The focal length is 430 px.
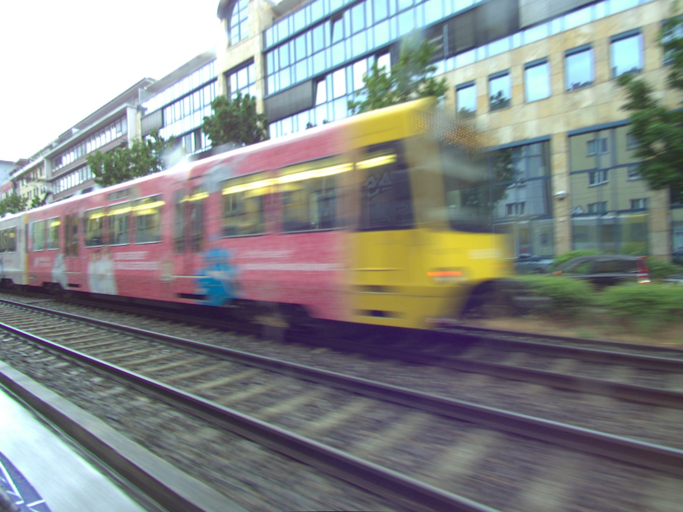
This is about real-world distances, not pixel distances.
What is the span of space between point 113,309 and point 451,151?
38.0ft

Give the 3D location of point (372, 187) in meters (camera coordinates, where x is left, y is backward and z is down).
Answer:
(-0.41, -5.73, -0.90)

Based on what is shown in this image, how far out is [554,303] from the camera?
5.40m

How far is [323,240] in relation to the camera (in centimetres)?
649

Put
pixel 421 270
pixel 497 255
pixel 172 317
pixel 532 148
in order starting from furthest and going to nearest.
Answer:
1. pixel 172 317
2. pixel 532 148
3. pixel 421 270
4. pixel 497 255

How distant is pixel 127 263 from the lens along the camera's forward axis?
10.9m

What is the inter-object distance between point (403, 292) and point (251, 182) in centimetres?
385

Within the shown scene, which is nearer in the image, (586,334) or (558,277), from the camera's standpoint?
(558,277)

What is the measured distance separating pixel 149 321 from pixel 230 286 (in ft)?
11.0

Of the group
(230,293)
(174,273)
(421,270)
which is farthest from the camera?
(174,273)

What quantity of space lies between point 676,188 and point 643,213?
1.27 metres

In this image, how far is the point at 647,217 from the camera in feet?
53.4

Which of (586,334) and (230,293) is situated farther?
(230,293)

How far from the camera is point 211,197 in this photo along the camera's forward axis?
8.57 metres

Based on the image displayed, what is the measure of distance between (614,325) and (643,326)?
14.9 inches

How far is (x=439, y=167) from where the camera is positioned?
5302 millimetres

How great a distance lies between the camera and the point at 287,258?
22.9ft

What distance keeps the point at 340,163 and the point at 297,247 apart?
268 cm

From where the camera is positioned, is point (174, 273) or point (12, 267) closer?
point (174, 273)

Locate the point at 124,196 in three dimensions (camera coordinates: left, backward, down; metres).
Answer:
(5.62, -11.01, -1.49)

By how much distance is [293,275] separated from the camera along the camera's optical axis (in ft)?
22.7

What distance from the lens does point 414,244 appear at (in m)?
5.47

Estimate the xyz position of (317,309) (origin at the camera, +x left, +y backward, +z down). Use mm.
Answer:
(391, -6875, 845)
